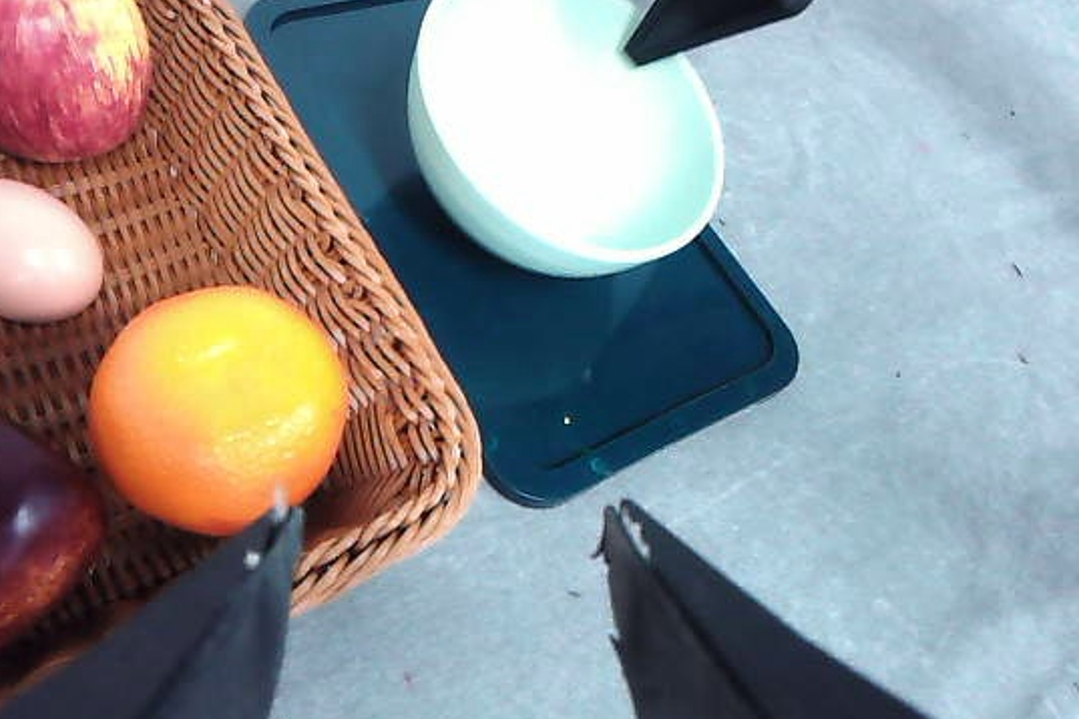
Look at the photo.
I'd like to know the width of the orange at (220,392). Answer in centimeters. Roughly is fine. My estimate is 7 cm.
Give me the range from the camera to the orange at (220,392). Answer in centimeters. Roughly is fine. I'd say 26 cm.
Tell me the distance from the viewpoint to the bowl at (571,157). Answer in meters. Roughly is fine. 0.42 m or so.
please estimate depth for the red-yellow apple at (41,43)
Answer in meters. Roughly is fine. It's about 0.30 m away.
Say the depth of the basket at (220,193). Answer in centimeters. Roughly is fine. It's roughly 35 cm from the lens.
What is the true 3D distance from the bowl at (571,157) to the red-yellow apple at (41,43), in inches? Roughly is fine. I get 9 in.
